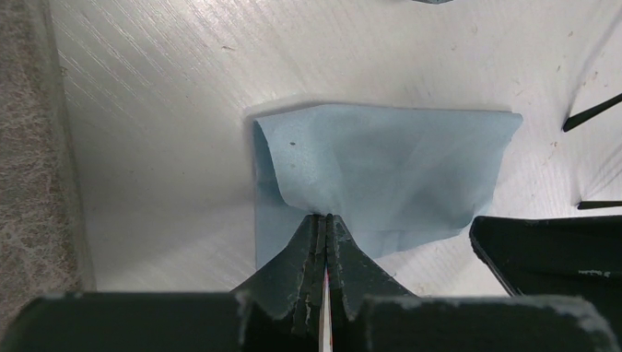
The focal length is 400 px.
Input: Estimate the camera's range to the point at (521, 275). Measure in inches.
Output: 6.6 inches
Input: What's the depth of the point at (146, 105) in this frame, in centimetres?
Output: 12.2 centimetres
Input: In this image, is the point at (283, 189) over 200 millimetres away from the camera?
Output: no
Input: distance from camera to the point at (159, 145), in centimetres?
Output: 12.8 centimetres
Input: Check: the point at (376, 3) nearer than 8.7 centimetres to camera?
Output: no
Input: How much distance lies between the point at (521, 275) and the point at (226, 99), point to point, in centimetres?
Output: 14.0 centimetres
